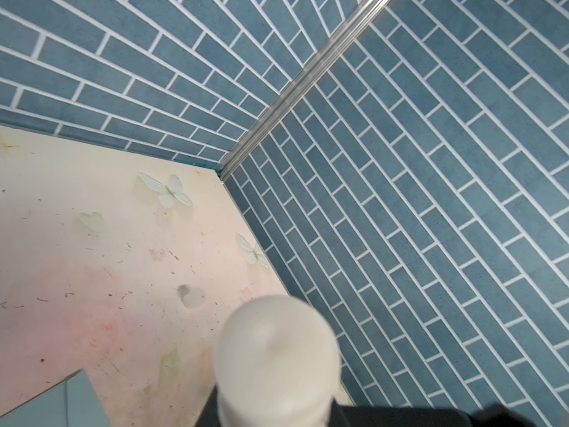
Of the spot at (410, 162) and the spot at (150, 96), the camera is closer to the spot at (150, 96).
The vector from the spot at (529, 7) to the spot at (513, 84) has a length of 13 cm.
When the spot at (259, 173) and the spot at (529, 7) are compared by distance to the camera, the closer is the spot at (529, 7).
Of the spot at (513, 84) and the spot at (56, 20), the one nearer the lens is the spot at (56, 20).
